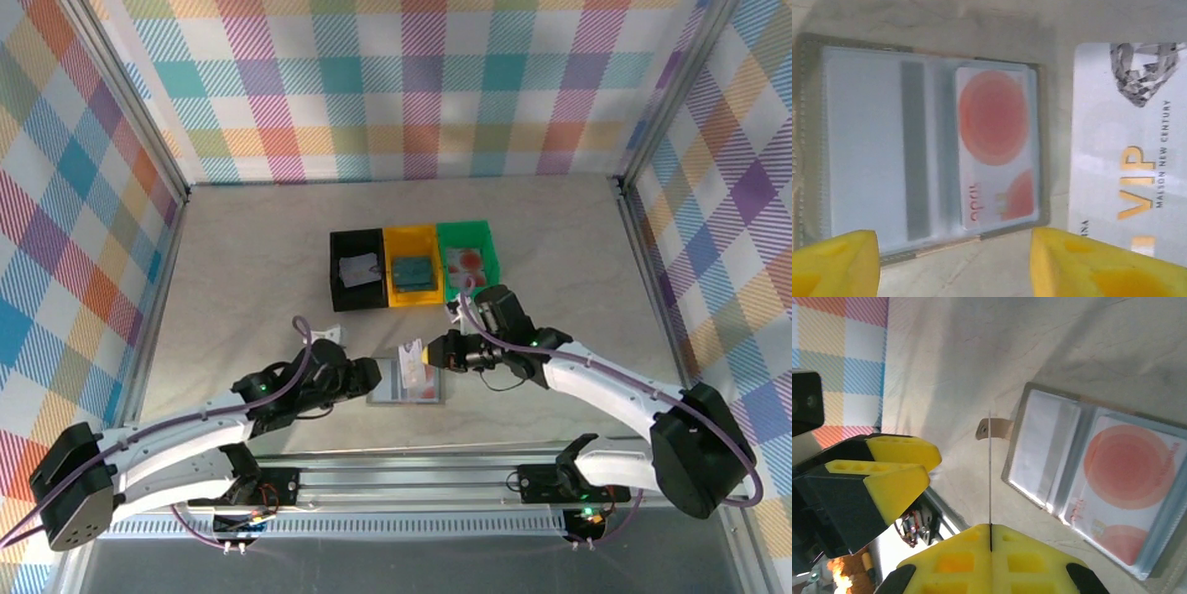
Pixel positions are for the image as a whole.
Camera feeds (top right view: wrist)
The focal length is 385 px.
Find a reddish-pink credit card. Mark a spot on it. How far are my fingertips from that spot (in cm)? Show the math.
Where the fingertips would meet: pixel (953, 248), depth: about 9.3 cm
Reddish-pink credit card: pixel (997, 147), depth: about 21.6 cm
Ahead = object depth - fingertip depth = 21.6 - 9.3 = 12.3 cm
Right of the fingertips: about 2.6 cm
Down from the fingertips: about -1.1 cm
Straight-line distance = sqrt(ahead^2 + right^2 + down^2) = sqrt(12.3^2 + 2.6^2 + (-1.1)^2) = 12.6 cm
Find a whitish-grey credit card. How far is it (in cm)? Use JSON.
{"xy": [1146, 153], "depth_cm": 13.5}
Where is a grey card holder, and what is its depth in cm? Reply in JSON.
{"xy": [864, 147], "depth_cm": 17.2}
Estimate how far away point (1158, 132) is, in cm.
13.4
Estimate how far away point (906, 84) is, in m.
0.187
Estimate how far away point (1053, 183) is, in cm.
26.4
